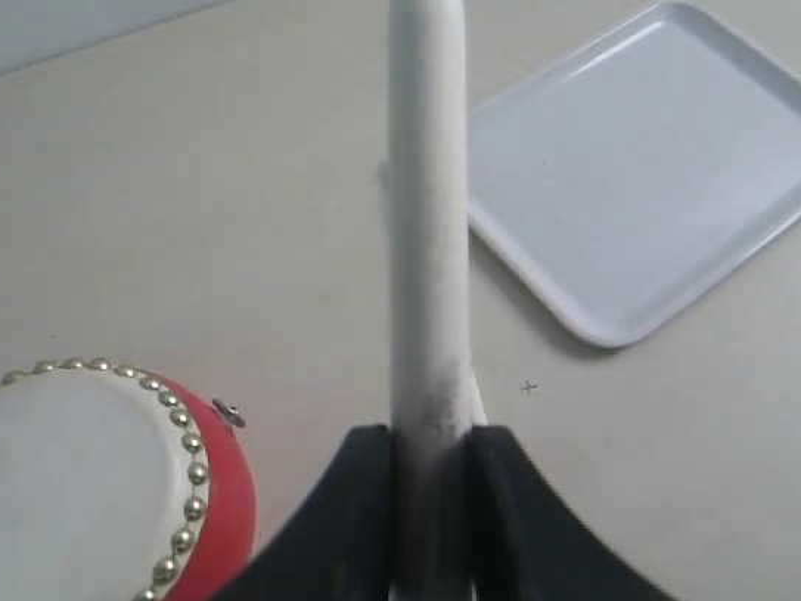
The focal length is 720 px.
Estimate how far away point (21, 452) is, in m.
0.286
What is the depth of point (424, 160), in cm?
11.1
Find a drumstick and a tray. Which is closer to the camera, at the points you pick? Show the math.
Drumstick: at (432, 406), depth ≈ 10.8 cm
Tray: at (646, 163), depth ≈ 49.2 cm
Depths: 10.8 < 49.2
Closer to the camera: drumstick
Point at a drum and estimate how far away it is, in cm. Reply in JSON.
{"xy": [105, 489], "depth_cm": 27.9}
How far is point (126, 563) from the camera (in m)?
0.267
